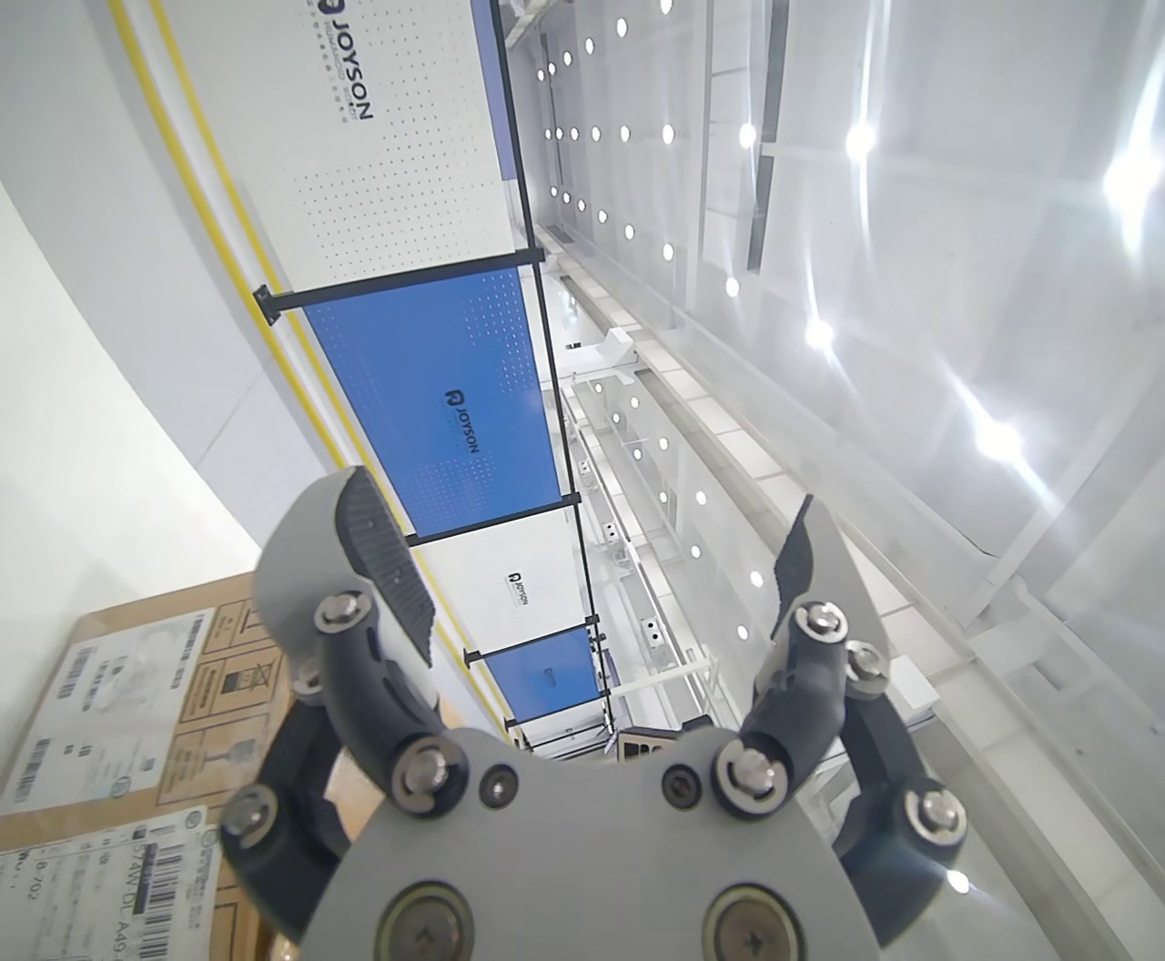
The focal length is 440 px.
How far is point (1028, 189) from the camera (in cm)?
419.7
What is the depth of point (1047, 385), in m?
4.692
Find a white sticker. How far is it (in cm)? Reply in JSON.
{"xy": [159, 882], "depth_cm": 15.0}
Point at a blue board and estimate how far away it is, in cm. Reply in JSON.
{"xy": [434, 369], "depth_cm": 210.0}
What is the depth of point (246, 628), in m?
0.237
